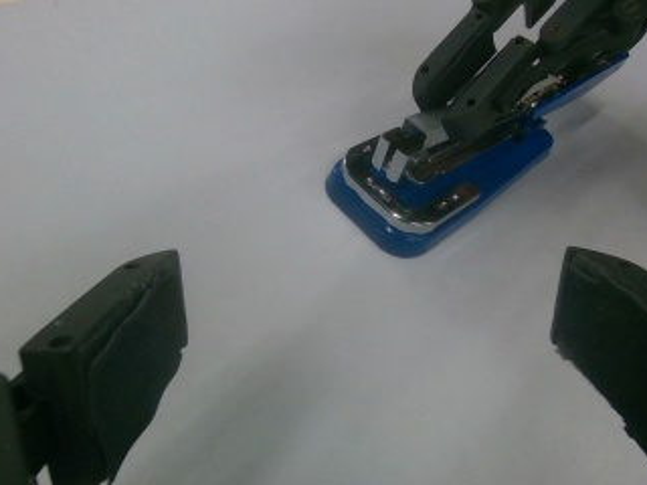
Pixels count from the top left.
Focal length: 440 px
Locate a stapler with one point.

443,186

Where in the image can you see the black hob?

no black hob in view

